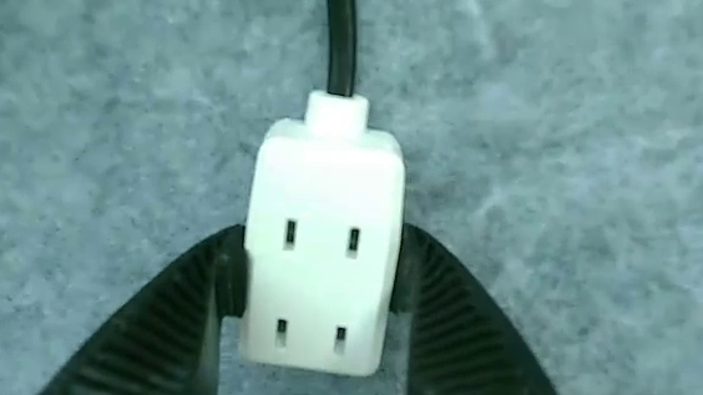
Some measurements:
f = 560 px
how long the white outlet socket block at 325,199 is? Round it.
6 centimeters
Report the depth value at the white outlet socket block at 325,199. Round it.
11 centimeters
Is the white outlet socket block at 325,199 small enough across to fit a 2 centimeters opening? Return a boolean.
False
